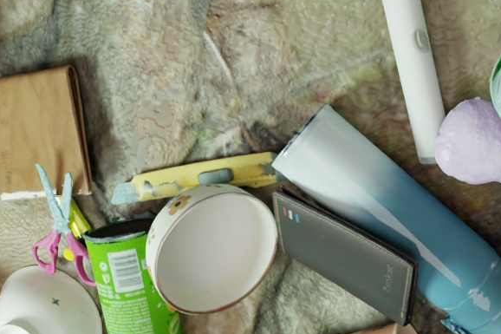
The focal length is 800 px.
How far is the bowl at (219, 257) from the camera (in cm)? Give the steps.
Edge pixels: (145, 249), (277, 249)
Physical size parallel to the image plane ≈ 11.0 cm
Size in pixels = 277 − 145 = 132 px
Distance = focal length × physical size / size in pixels = 800 × 11.0 / 132 = 66.7 cm
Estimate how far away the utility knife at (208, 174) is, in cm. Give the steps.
Edge pixels: (114, 190), (275, 170)
Physical size parallel to the image plane ≈ 14.1 cm
Size in pixels = √((275 − 114)² + (190 − 170)²) = 162 px
Distance = focal length × physical size / size in pixels = 800 × 14.1 / 162 = 69.6 cm
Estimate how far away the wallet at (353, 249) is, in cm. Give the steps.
Edge pixels: (272, 209), (413, 297)
Physical size parallel to the image plane ≈ 12.9 cm
Size in pixels = √((413 − 272)² + (297 − 209)²) = 166 px
Distance = focal length × physical size / size in pixels = 800 × 12.9 / 166 = 62.2 cm
